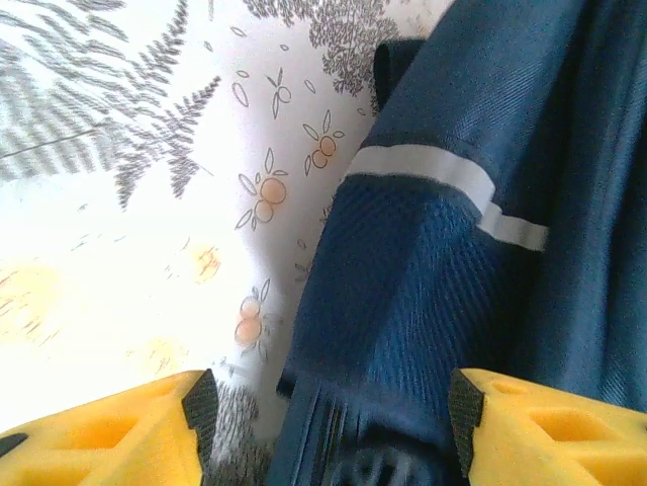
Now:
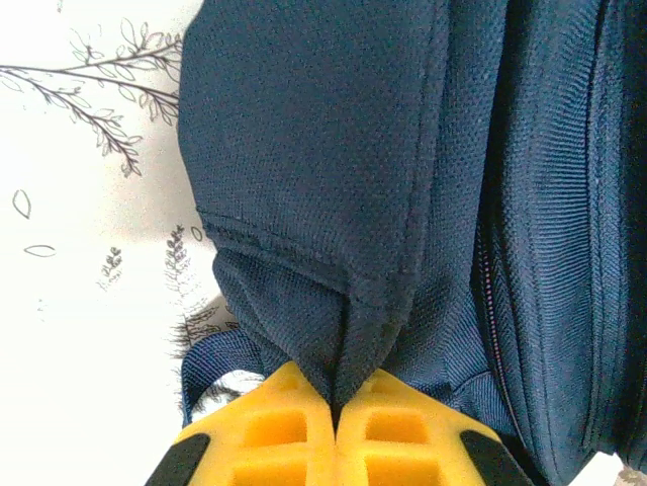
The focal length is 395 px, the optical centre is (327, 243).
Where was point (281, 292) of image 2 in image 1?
moved
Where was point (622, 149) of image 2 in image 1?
out of view
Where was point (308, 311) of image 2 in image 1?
moved
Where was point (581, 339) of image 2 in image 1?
out of view
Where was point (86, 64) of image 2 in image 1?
out of view
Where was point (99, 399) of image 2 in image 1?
out of view
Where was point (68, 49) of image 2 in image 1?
out of view
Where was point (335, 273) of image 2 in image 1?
moved
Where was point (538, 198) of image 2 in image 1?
out of view
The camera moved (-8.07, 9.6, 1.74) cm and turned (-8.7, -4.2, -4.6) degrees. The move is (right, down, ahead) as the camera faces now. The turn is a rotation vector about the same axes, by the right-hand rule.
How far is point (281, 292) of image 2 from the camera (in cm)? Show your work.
Match in image 1: it moved, so can't triangulate
Depth: about 8.1 cm
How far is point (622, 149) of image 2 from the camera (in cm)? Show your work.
Match in image 1: out of view, so can't triangulate
Depth: about 11.1 cm
